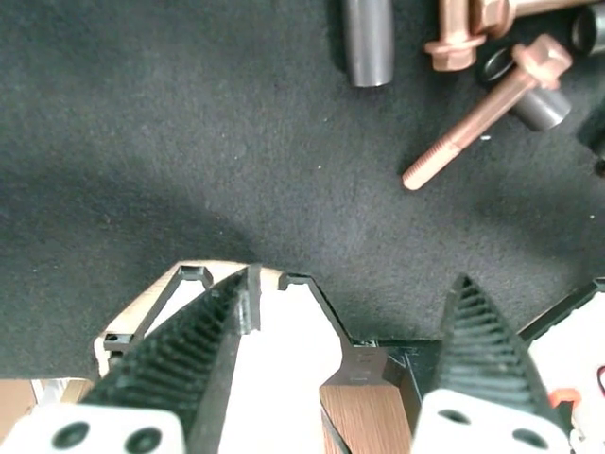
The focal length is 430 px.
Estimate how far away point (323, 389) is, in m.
0.263
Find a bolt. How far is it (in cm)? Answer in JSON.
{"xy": [473, 117], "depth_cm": 16.0}
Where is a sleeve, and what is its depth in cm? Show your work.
Location: (369, 39)
Edges: (346, 44), (393, 41)
Size in pixels = sqrt((393 - 346)^2 + (44 - 41)^2) = 47 px
Physical size: about 1.6 cm
Depth = focal length * physical size / size in pixels = 430 * 1.6 / 47 = 14.6 cm
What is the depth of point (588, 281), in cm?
22.3
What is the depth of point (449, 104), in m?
0.174
